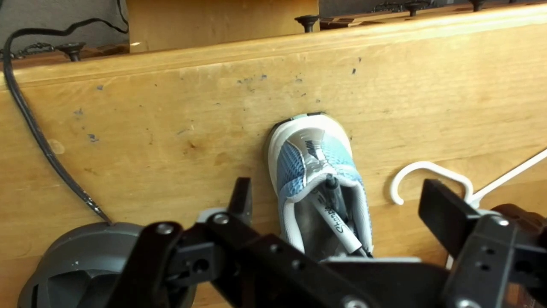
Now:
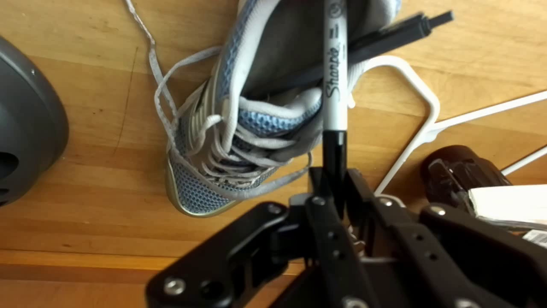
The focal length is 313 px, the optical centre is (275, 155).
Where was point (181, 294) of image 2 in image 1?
on the gripper
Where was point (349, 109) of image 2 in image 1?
[399, 205]
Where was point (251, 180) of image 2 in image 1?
hidden
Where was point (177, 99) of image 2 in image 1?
hidden
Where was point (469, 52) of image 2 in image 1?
[474, 140]
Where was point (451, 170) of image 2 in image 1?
hidden
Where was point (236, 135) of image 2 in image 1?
hidden
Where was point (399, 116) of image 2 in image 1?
hidden
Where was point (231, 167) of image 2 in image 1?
hidden
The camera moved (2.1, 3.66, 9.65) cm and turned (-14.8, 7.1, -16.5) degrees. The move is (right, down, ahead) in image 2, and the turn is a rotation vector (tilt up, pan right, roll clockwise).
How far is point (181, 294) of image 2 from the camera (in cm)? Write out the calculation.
Match in image 1: it moves with the camera, so can't triangulate
Estimated depth ≈ 8.1 cm
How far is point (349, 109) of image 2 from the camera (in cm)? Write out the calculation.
Match in image 1: (399, 205)
Lens distortion: small
Without the rotation = (399, 205) rotated by (14.8, -7.1, 16.5) degrees = (348, 150)
Disparity in y = 150 - 109 = 41 px
Pixels from centre = 150 - 155 = -5 px
Depth = (focal length × move down - pixels from centre × move ahead) / disparity = (313 × 3.66 - (-5) × 9.65) / 41 = (1145.58 - (-48.25)) / 41 = 1193.83 / 41 = 29.1 cm
